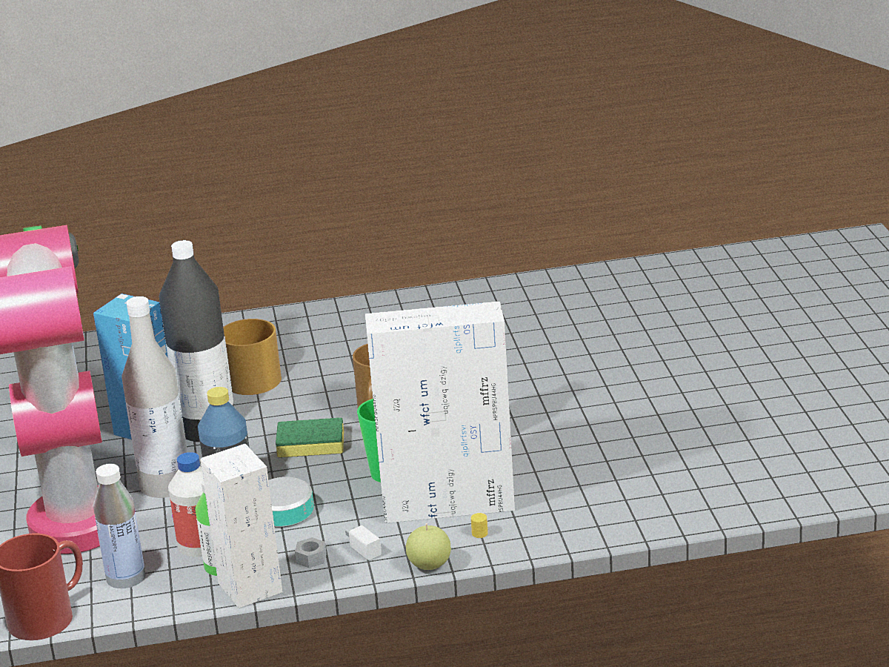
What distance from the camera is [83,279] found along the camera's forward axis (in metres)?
4.985

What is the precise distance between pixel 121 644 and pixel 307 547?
0.936ft

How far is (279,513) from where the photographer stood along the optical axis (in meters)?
2.673

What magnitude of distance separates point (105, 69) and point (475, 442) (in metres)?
3.639

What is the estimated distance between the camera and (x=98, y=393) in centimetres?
306.5

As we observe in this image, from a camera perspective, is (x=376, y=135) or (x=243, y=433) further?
(x=376, y=135)

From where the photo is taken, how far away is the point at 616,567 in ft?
8.496

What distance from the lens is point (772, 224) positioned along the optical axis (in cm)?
501.1

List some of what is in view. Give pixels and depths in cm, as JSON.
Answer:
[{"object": "box", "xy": [241, 525], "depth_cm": 247.4}, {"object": "sponge", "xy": [310, 437], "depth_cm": 285.0}]

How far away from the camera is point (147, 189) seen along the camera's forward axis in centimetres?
548.1

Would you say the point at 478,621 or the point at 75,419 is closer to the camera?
the point at 75,419

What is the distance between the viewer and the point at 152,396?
2699 mm

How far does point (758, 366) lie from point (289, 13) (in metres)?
3.604

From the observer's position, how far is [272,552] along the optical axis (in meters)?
2.517

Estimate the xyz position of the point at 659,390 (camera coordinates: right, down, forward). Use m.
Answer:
(0.333, 0.089, 2.958)

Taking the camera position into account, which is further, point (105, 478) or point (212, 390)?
point (212, 390)

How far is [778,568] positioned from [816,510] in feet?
3.443

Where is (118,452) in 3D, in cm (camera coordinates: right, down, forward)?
(-49.3, 18.0, 289.8)
